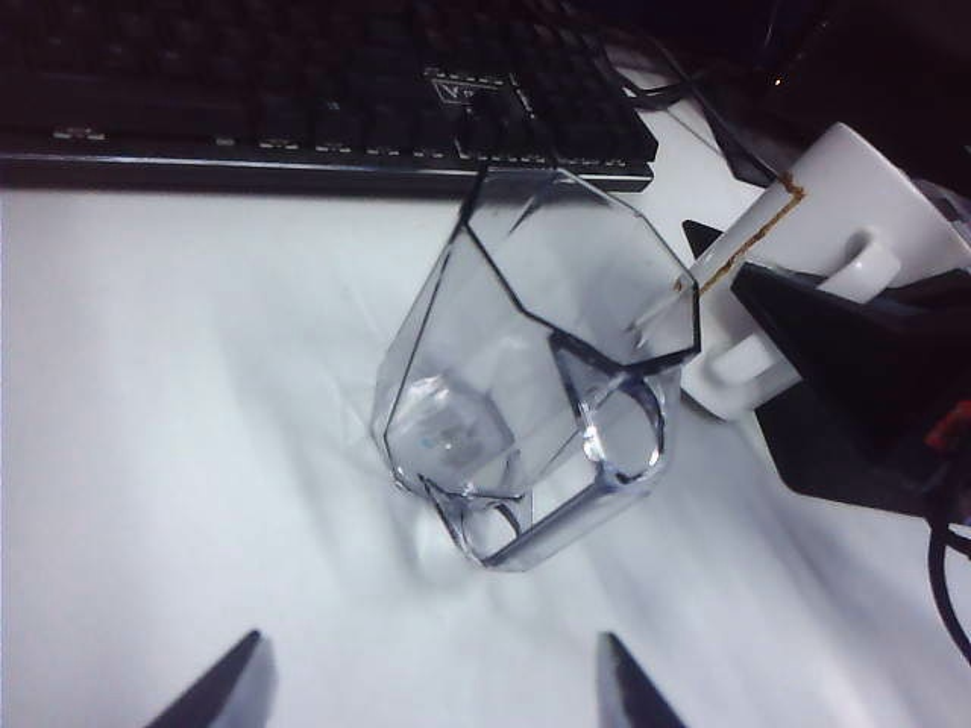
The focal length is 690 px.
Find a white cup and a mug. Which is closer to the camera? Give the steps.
White cup: at (844, 219), depth ~ 26.1 cm
Mug: at (543, 342), depth ~ 17.2 cm
Comparison: 17.2 < 26.1
Closer: mug
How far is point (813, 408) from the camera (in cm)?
39.8
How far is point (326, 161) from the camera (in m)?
0.294
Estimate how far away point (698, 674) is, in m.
0.253
